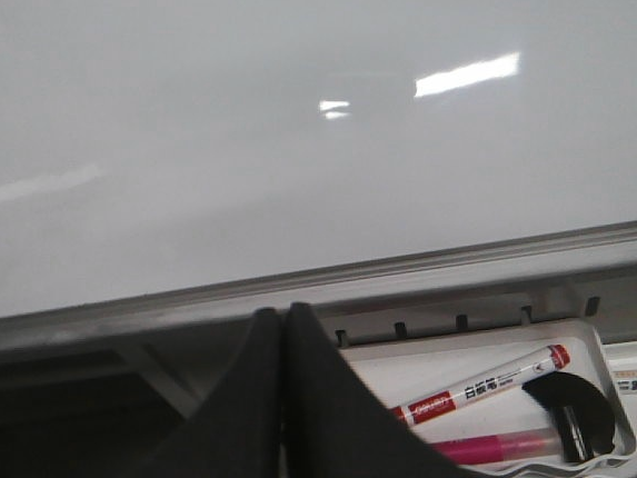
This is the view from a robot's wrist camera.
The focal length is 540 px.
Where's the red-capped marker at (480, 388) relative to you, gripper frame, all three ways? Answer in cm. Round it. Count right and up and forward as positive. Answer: 13, -17, 19
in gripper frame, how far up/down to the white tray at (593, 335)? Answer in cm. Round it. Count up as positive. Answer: -13
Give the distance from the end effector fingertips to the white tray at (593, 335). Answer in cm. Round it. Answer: 31
